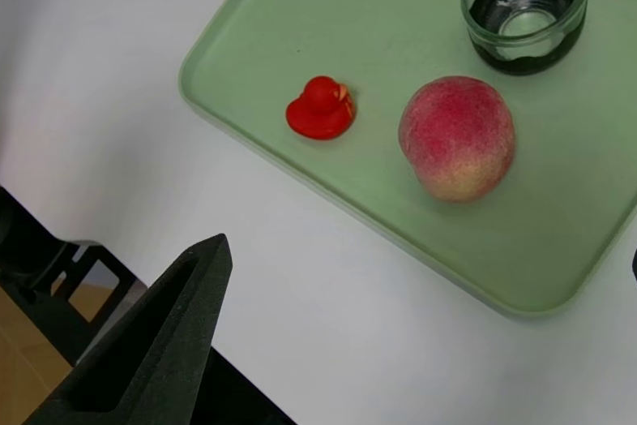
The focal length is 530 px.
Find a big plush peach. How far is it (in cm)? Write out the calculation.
Pixel: (458, 124)
Edges: (428, 83), (490, 191)
Size in pixels = √((490 - 428)² + (191 - 83)²) = 125 px
Physical size ≈ 7.4 cm
Distance from the camera = focal length × physical size / size in pixels = 530 × 7.4 / 125 = 31.4 cm
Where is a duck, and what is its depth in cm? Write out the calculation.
Pixel: (321, 112)
Edges: (302, 135), (344, 85)
Size in pixels = √((344 - 302)² + (135 - 85)²) = 65 px
Physical size ≈ 4.7 cm
Distance from the camera = focal length × physical size / size in pixels = 530 × 4.7 / 65 = 38.3 cm
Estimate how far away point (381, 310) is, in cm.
35.9
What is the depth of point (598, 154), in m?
0.337
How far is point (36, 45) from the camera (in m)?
0.546
